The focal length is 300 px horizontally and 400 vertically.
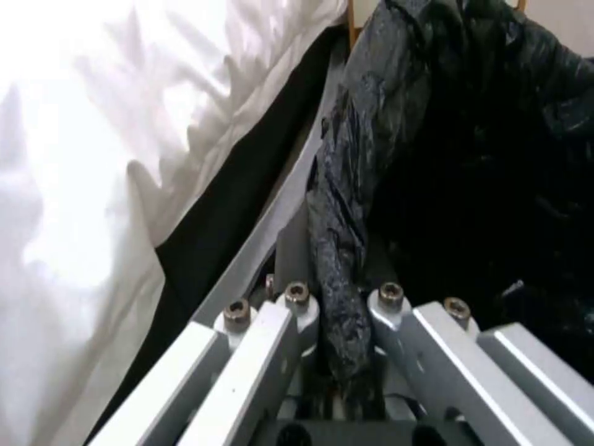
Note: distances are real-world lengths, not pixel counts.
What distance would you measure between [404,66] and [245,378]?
0.384 ft

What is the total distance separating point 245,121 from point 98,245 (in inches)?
10.82

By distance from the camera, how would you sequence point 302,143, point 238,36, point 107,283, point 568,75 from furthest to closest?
1. point 302,143
2. point 238,36
3. point 107,283
4. point 568,75

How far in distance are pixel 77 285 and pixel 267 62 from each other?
36.5 cm

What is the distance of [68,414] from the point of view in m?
0.227

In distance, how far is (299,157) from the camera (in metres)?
0.654

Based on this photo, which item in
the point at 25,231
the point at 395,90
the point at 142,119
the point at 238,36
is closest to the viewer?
the point at 395,90

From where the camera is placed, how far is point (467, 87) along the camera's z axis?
0.155m

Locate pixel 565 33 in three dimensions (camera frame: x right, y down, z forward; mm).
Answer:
(803, -425, 901)

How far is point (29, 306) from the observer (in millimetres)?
187

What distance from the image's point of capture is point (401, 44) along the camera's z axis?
132mm

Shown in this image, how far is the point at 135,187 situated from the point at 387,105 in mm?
217

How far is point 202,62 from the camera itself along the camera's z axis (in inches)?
13.24

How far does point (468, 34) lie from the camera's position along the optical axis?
144 mm

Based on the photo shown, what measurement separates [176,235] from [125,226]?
0.517 ft

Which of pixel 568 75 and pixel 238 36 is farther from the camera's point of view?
pixel 238 36

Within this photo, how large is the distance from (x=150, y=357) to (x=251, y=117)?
0.289 metres

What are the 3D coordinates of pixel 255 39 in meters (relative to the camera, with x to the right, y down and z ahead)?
(-0.061, -0.197, 0.432)

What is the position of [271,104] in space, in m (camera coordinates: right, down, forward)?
(-0.048, -0.163, 0.557)

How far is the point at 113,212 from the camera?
0.232 meters

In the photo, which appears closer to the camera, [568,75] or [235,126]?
[568,75]

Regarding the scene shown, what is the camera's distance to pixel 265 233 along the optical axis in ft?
1.765

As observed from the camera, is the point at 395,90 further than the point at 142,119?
No
